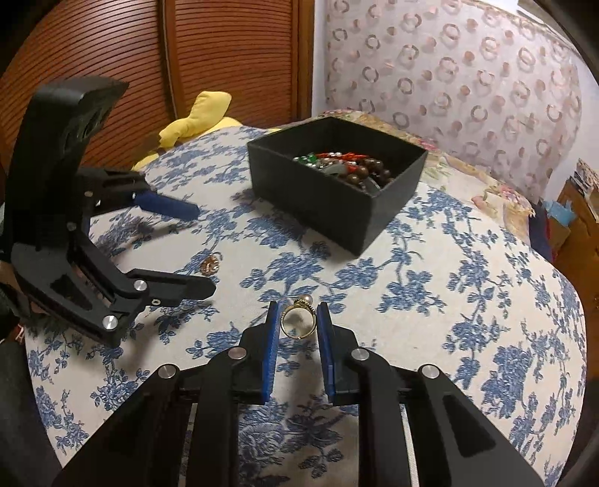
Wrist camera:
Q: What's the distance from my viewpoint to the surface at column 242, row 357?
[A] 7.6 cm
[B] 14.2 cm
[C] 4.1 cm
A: [A] 7.6 cm
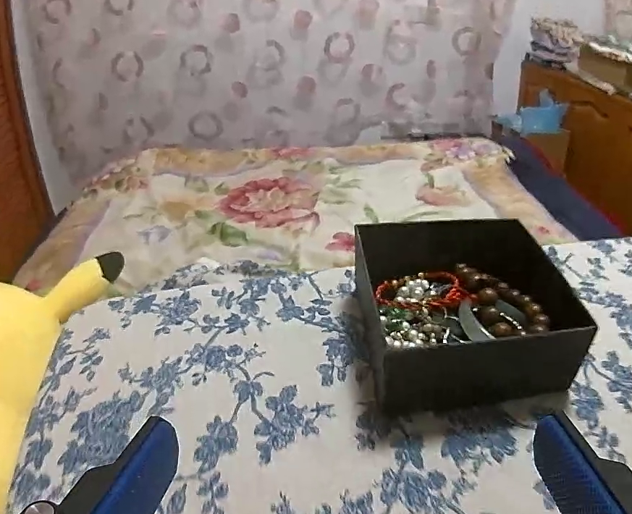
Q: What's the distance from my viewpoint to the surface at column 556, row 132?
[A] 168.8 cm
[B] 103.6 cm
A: [A] 168.8 cm
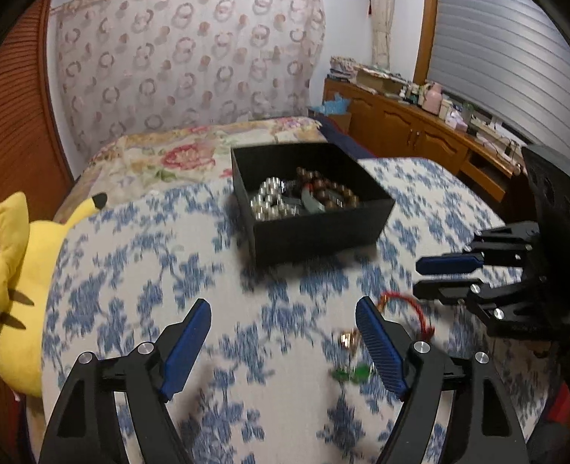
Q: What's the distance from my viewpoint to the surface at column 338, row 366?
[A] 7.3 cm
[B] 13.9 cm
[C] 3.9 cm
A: [B] 13.9 cm
